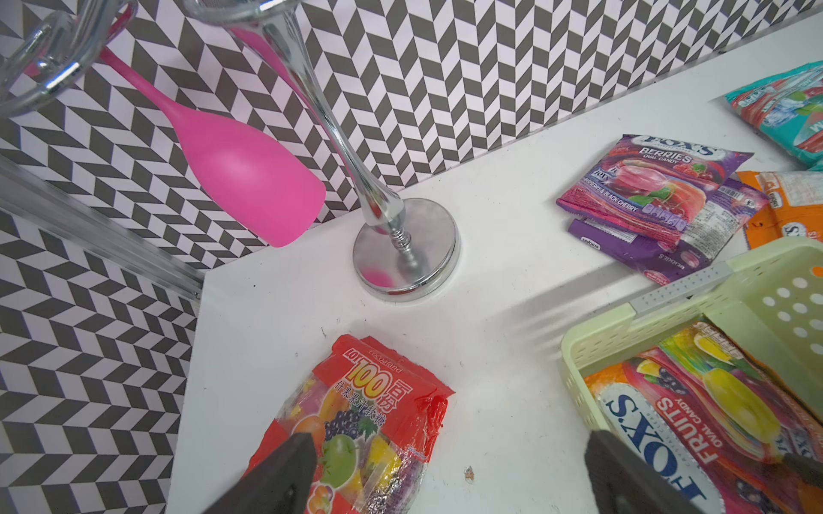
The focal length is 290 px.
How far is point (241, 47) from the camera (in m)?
0.300
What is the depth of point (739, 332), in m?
0.275
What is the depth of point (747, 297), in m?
0.277
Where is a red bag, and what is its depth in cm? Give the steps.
Pixel: (370, 409)
Edges: (291, 395), (423, 476)
Size in the image = sqrt((423 - 291)^2 + (476 - 395)^2) = 155 px
Actual size: about 15.8 cm
Distance = focal length * actual size / size in the image = 290 * 15.8 / 155 = 29.6 cm
